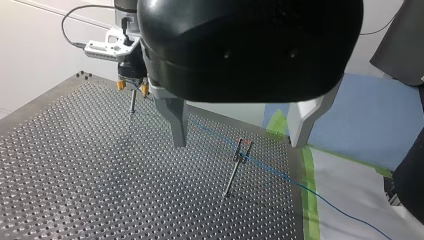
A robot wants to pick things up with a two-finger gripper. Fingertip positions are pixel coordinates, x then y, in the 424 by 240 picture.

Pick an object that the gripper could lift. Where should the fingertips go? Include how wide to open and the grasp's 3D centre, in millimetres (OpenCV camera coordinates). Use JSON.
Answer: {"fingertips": [[230, 147], [254, 155]], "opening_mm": 57, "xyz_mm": [61, 49, 681]}

